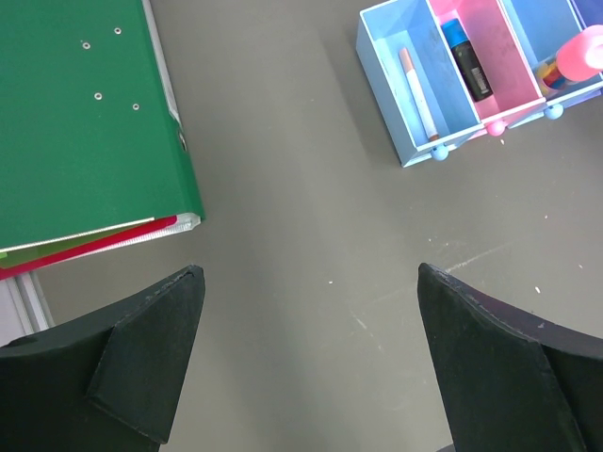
How far from the camera would you say the surface at (471, 322) is? Report lengths in inches.

3.9

how far behind the surface at (108, 363), depth-wise, is the surface at (365, 117)? Report lengths in inches.

14.8

Check whether the distance from the camera to the surface at (535, 217) exceeds 10 inches.

yes

How far apart, point to point, are the surface at (508, 128) and the surface at (108, 363)? Report lengths in inches.

19.9

